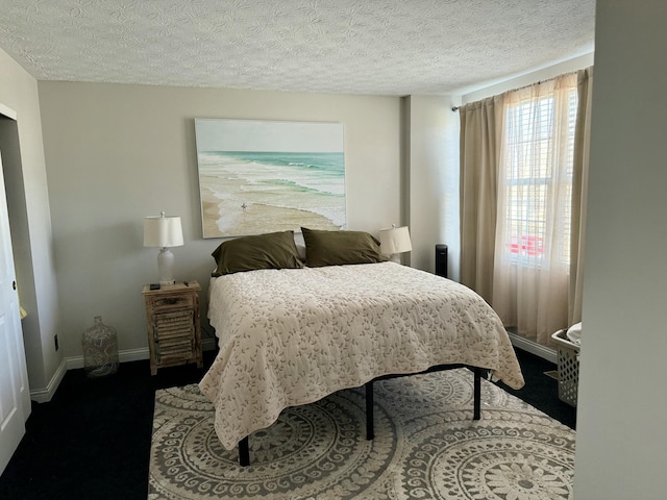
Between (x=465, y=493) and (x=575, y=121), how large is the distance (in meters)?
2.65

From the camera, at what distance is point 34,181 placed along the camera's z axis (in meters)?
3.23

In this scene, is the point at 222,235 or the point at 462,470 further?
the point at 222,235

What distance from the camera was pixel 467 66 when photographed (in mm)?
3387

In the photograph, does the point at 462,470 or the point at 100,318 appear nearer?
the point at 462,470

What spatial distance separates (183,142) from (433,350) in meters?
2.80

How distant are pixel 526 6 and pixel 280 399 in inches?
96.2

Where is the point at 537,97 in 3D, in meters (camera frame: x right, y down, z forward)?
(1.66, -1.24, 3.52)

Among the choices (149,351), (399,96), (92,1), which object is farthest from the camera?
(399,96)

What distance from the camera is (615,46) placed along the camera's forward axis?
2.85ft

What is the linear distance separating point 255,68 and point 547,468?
3.21 meters

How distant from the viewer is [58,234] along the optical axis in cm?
362

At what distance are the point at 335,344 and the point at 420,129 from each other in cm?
286

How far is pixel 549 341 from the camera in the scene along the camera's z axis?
11.8 feet

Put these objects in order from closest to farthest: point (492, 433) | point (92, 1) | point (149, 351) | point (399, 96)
1. point (92, 1)
2. point (492, 433)
3. point (149, 351)
4. point (399, 96)

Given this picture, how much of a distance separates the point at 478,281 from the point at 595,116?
3.46 m

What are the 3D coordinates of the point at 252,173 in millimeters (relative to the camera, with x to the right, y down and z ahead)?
(-753, -714, 4035)

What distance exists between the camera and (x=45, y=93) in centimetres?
350

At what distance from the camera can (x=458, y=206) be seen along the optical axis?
4.64 metres

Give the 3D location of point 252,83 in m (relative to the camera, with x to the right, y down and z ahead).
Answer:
(-0.70, -1.45, 3.77)

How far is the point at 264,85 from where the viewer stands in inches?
152

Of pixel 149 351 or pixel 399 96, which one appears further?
pixel 399 96

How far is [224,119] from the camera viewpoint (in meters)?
3.94
